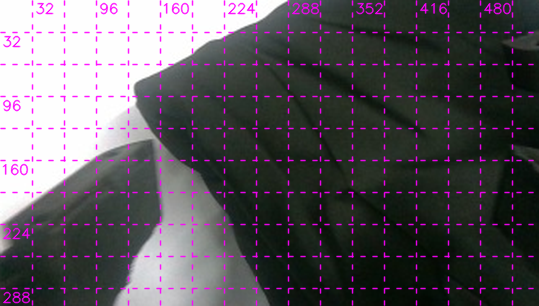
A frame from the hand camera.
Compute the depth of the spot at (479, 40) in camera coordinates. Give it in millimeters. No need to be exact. 164
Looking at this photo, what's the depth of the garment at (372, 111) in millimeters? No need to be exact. 148
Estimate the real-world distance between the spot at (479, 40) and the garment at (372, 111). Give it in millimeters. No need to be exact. 71
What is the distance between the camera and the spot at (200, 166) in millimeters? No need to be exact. 118
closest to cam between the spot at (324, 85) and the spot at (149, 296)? spot at (149, 296)
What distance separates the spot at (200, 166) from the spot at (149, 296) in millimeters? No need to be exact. 45
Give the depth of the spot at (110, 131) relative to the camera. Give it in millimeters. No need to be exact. 137
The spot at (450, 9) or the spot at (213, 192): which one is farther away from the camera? spot at (450, 9)
